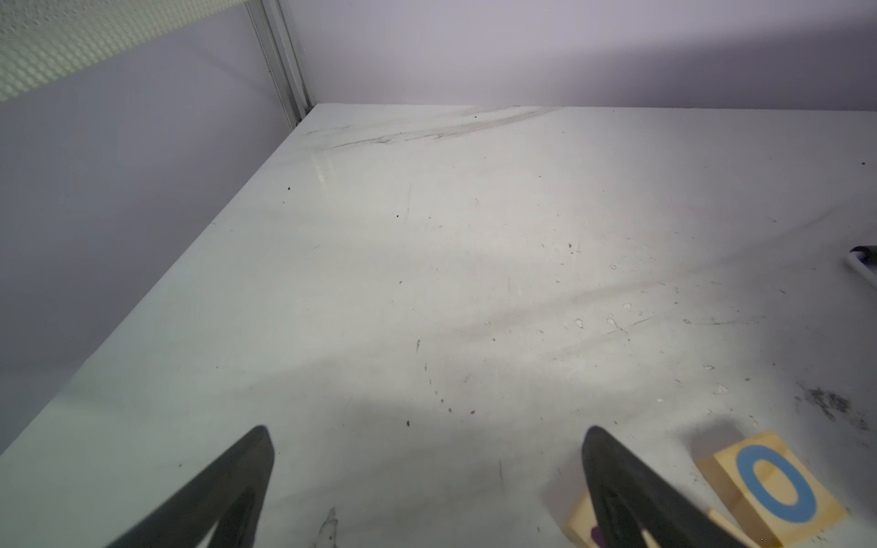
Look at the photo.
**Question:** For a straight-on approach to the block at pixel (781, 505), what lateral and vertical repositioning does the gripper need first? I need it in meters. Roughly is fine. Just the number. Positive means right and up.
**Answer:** (0.13, -0.04)

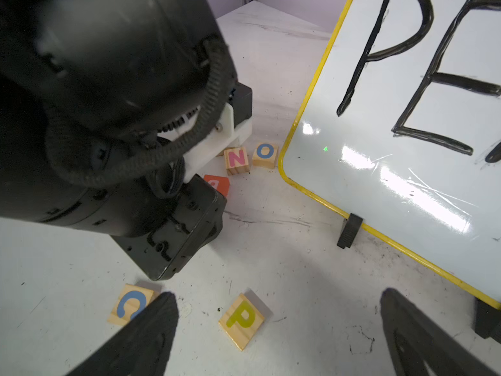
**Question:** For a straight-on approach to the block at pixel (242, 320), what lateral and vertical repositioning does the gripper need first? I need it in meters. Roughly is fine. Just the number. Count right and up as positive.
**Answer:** (-0.03, -0.10)

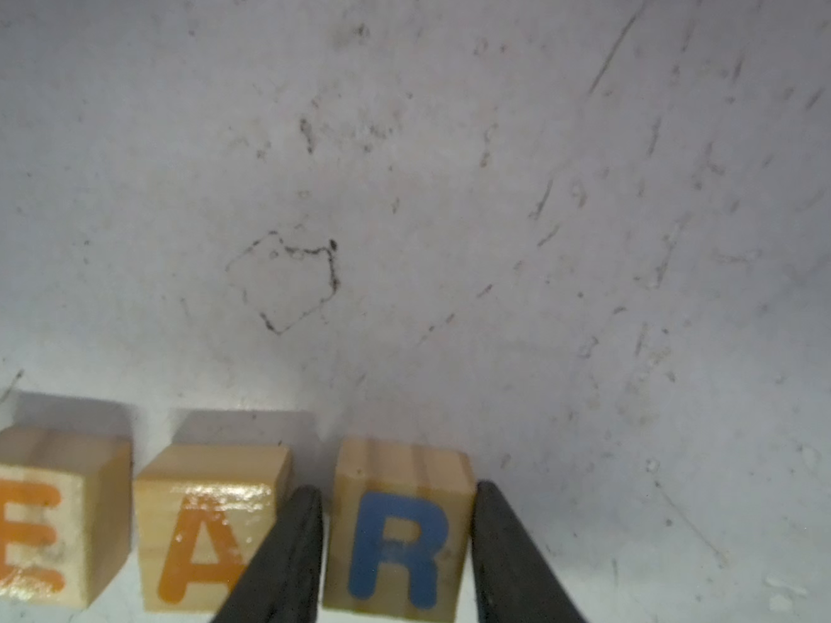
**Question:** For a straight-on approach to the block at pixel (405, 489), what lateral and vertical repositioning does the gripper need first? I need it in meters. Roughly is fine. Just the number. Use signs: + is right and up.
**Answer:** (0.00, 0.01)

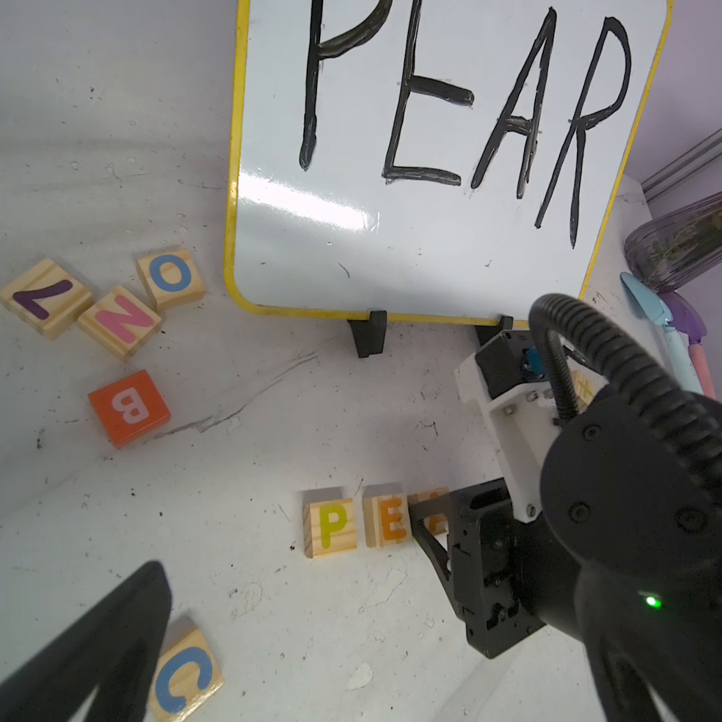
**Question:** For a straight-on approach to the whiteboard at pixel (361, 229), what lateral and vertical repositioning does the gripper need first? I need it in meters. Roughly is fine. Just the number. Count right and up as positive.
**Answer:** (-0.01, 0.03)

